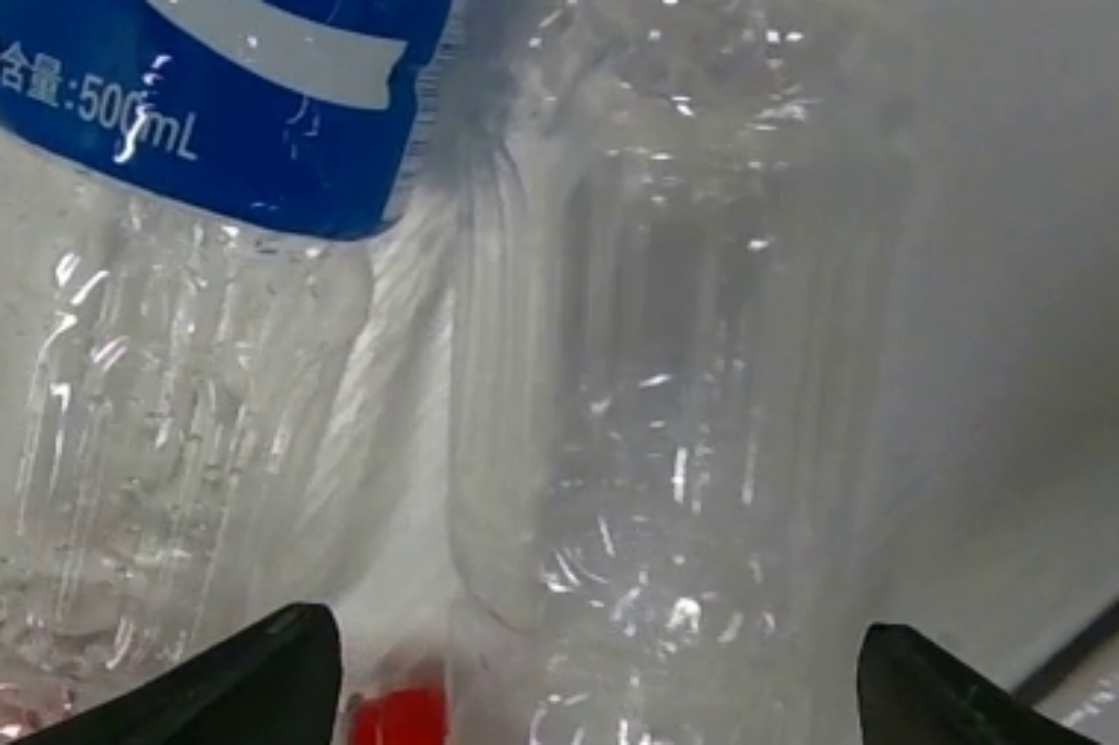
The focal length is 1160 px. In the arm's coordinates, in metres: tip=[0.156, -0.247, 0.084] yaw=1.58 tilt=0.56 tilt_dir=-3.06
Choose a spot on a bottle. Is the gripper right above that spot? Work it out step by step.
Bottle: at (198, 75)
Spot straight below the gripper: (628, 475)
Offset right in the image ≈ -0.048 m
Offset up in the image ≈ 0.068 m
Image right, in the arm's axes = (cos(yaw), sin(yaw)) = (cos(1.58), sin(1.58)) = (-0.009, 1.000)
Image up, in the arm's axes = (-sin(yaw), cos(yaw)) = (-1.000, -0.009)
Move = offset right · image right + offset up · image up = -0.048 · (-0.009, 1.000) + 0.068 · (-1.000, -0.009) = (-0.068, -0.049) m
New position = tip + move = (0.156, -0.247) + (-0.068, -0.049) = (0.088, -0.296) m
Length of the move = √((-0.068)² + (-0.049)²) = 0.084 m
Lined up (within 0.02 m)? 0.084 ≥ 0.02, so no
